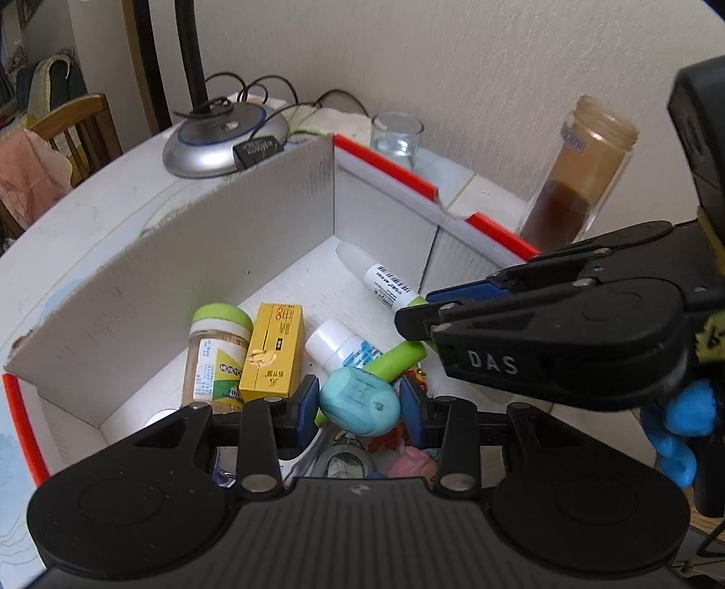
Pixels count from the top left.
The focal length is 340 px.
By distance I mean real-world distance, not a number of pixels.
Euclidean distance the spot at (256, 271) to the spot at (335, 444) = 146 millimeters
Euclidean distance the spot at (434, 37) to the spot at (488, 126) = 149 millimeters
Euclidean distance the spot at (533, 224) to the spot at (94, 183) = 569 millimeters
closer to viewer the spot at (256, 271) vs the spot at (488, 126) = The spot at (256, 271)
